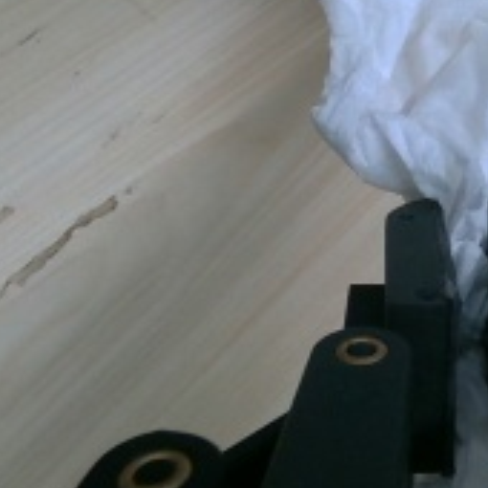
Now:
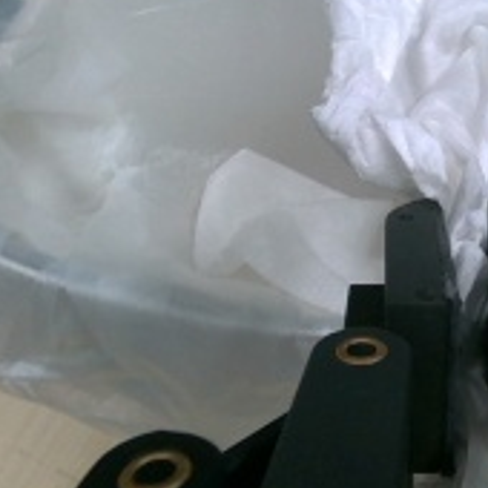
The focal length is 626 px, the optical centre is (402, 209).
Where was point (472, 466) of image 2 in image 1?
moved
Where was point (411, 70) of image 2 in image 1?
moved
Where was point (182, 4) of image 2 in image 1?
out of view
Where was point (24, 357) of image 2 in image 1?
out of view
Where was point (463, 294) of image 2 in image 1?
moved
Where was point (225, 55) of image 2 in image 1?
out of view
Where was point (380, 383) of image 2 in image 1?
on the gripper
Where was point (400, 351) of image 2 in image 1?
on the gripper
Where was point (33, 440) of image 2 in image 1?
out of view
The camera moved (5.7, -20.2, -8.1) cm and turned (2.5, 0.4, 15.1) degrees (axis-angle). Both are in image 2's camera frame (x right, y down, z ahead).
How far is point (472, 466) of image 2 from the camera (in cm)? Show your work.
Same point in image 1: it moved, so can't triangulate
Depth ~ 8.9 cm
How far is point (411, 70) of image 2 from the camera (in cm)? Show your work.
Same point in image 1: it moved, so can't triangulate
Depth ~ 11.7 cm
